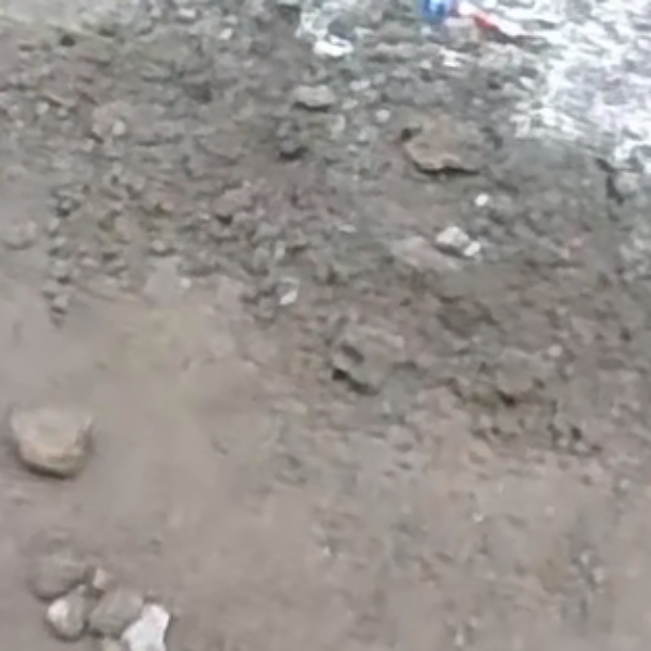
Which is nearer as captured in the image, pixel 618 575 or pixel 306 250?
pixel 618 575

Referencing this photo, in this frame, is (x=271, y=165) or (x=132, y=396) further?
(x=271, y=165)

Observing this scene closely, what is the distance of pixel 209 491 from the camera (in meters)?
1.851

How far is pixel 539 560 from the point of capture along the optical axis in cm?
181.4

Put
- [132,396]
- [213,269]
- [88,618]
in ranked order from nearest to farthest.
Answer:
[88,618] < [132,396] < [213,269]

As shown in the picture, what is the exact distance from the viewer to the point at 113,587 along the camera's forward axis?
1716mm

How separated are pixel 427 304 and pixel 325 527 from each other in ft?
1.255

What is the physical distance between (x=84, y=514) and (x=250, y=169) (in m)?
0.682

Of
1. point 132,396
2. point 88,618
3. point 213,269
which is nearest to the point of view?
point 88,618

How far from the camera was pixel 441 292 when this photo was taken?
2.004m

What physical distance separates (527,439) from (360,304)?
0.316 meters

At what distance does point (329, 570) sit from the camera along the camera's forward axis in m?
1.783

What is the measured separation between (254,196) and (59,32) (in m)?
0.655

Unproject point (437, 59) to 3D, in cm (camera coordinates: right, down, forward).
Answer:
(18.6, -44.1, 221.5)

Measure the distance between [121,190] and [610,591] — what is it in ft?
3.385

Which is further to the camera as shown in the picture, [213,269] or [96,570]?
[213,269]

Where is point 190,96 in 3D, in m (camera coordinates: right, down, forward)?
(-0.238, -0.403, 2.364)

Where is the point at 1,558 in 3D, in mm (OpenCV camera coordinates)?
(-413, 296, 1742)

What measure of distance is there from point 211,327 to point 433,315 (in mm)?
350

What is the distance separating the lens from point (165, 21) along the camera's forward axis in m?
2.602

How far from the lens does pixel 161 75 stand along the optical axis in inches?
95.67

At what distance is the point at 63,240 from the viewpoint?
86.22 inches

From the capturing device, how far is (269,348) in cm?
205.0
